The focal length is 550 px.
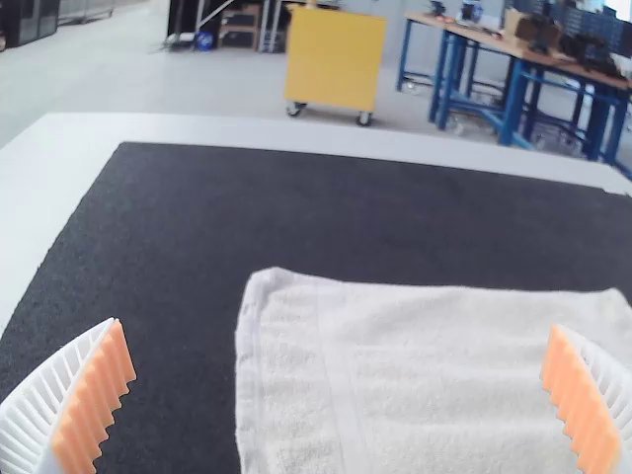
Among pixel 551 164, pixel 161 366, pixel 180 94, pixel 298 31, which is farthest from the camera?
pixel 180 94

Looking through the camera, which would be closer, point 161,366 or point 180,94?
point 161,366

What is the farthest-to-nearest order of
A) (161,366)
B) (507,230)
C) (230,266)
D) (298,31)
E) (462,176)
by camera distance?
1. (298,31)
2. (462,176)
3. (507,230)
4. (230,266)
5. (161,366)

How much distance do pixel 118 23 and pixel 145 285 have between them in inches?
300.75

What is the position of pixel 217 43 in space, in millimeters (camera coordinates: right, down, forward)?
(-1416, -2334, 5751)

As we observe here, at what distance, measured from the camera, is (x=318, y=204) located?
690 mm

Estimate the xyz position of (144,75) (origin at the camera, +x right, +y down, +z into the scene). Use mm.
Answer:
(-1738, -1518, 4336)

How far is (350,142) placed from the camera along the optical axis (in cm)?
96.7

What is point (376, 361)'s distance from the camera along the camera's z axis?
0.425 meters

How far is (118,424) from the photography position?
0.323 meters

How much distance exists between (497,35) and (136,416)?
367.8cm

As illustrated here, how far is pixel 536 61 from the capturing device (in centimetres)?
263.7

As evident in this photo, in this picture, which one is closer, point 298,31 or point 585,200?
point 585,200

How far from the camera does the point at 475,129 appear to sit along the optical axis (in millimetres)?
4212

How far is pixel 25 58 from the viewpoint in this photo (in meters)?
5.015

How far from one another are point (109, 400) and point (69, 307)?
36.7cm

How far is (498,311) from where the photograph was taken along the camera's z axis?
1.688ft

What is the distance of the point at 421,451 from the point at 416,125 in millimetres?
3865

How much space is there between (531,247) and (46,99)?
4.001 meters

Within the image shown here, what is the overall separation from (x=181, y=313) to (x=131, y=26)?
24.098 ft

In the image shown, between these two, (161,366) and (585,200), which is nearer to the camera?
(161,366)

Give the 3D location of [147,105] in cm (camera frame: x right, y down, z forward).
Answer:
(-136.4, -100.0, 352.2)

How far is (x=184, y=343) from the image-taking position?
41.3 cm
